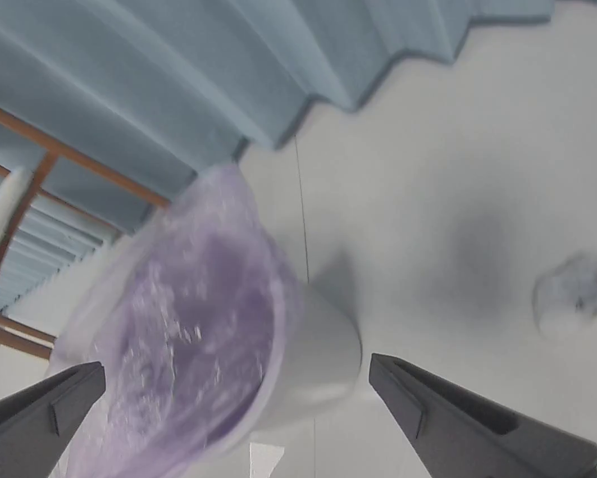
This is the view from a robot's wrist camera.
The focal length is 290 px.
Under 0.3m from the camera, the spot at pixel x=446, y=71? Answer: no
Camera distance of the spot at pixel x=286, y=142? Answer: about 0.634m
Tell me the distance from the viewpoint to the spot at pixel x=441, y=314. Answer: about 0.350m
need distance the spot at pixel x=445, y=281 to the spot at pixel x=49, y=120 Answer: about 0.820m
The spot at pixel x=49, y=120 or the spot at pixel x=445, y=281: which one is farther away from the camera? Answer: the spot at pixel x=49, y=120
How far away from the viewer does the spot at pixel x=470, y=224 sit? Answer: about 0.368m
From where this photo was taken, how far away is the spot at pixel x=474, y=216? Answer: about 0.369m
